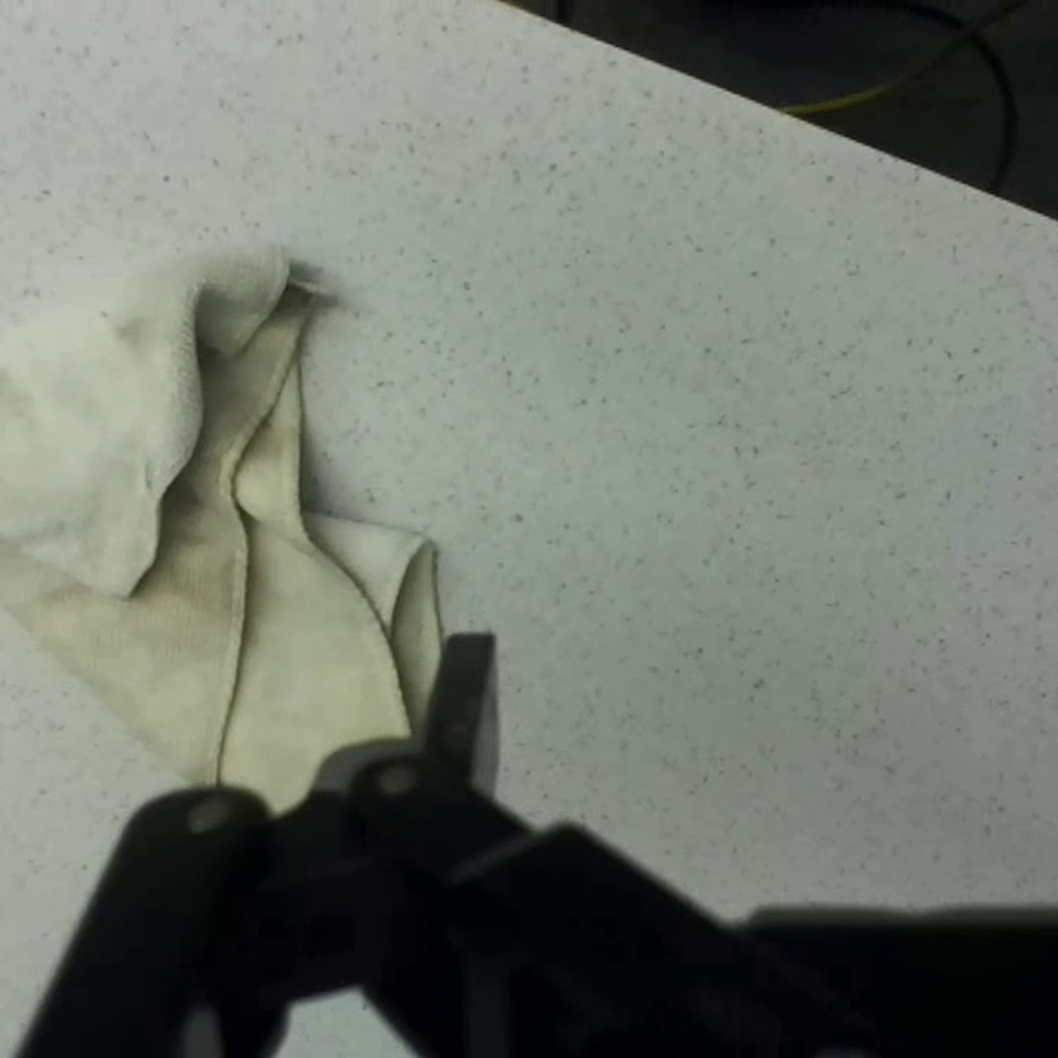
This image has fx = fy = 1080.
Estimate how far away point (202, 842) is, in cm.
10.3
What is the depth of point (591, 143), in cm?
32.3
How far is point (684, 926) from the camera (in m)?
0.087
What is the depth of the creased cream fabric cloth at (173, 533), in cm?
34.1
